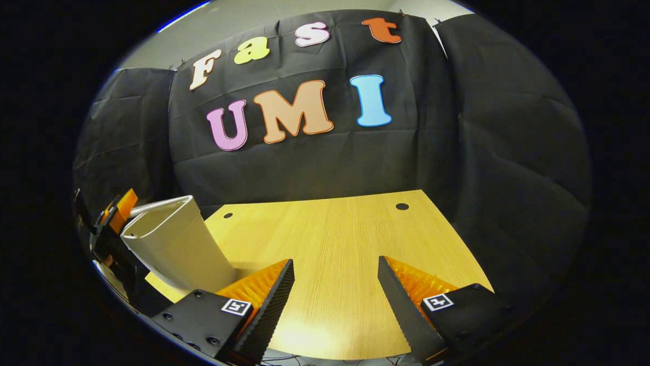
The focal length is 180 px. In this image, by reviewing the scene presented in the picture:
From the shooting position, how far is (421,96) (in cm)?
70.3

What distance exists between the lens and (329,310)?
10.04 inches

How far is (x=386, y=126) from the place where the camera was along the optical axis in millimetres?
772

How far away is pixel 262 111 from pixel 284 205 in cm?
54.7

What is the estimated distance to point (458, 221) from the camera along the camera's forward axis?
2.731 ft

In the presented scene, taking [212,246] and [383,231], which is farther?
[383,231]

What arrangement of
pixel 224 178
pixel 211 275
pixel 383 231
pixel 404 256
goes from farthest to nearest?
pixel 224 178 → pixel 383 231 → pixel 404 256 → pixel 211 275

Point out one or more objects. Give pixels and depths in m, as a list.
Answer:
- wooden table (333, 232): 0.535 m

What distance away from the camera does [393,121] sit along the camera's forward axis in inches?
29.94

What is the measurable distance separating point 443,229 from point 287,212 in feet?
1.938

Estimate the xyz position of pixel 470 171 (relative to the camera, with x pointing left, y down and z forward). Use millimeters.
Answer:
(-747, -93, 700)

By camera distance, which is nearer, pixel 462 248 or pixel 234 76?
pixel 462 248

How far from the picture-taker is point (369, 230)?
0.515 metres

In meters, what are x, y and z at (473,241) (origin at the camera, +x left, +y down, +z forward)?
(-0.827, 0.340, 0.686)

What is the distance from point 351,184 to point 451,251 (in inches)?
23.18

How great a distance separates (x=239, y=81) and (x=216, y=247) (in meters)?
0.944

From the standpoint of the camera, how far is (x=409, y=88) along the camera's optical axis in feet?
2.295

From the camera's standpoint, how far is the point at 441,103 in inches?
27.50
